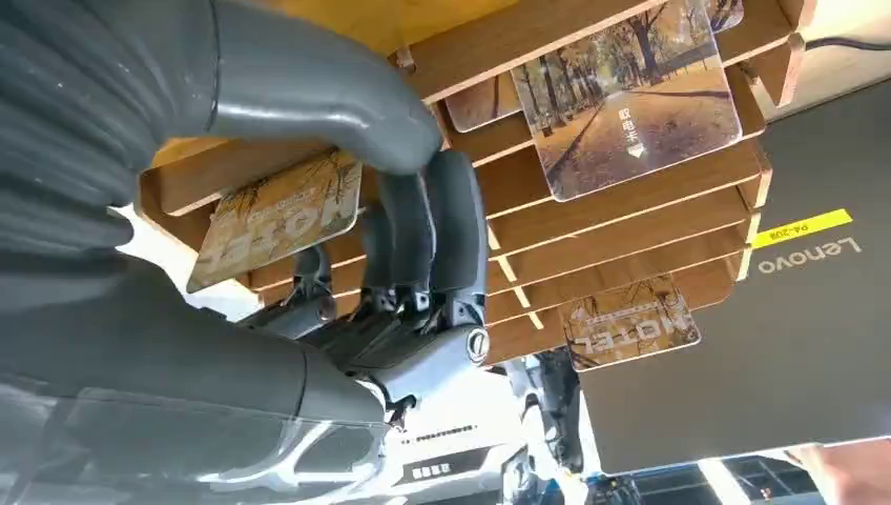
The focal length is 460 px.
> Tell me the width of the card at (629, 323) in the real world. Report lengths in metres.
0.033 meters.
> how long the card at (629, 323) in real life
Report lengths in metres.
0.055 meters.
> The card at (629, 323) — depth? Report lengths in metres.
0.208 meters.
